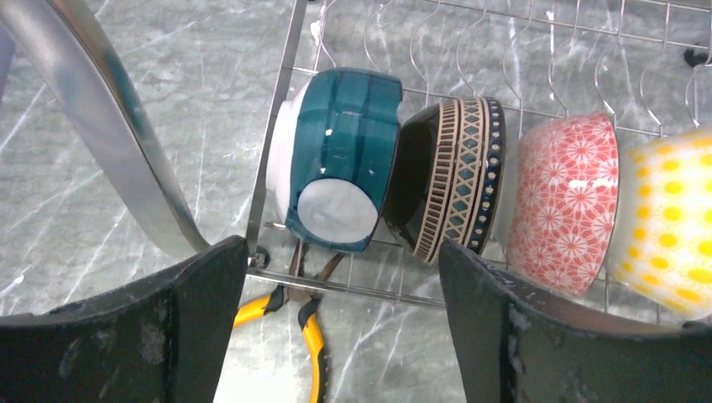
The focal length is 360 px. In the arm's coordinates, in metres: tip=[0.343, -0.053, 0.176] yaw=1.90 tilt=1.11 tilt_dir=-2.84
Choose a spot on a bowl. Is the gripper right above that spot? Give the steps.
Bowl: at (567, 188)
Where the gripper would land: (338, 265)
Error right in the image ≈ 0.117 m
Error up in the image ≈ 0.034 m
Image right, in the arm's axes = (cos(yaw), sin(yaw)) = (cos(1.90), sin(1.90)) = (-0.323, 0.946)
Image up, in the arm's axes = (-sin(yaw), cos(yaw)) = (-0.946, -0.323)
Move = error right × image right + error up × image up = 0.117 × (-0.323, 0.946) + 0.034 × (-0.946, -0.323) = (-0.070, 0.100) m
Target = tip + move = (0.343, -0.053) + (-0.070, 0.100) = (0.273, 0.047) m
Length of the move = √((-0.070)² + 0.100²) = 0.122 m
Lined up (within 0.02 m)? 0.122 ≥ 0.02, so no
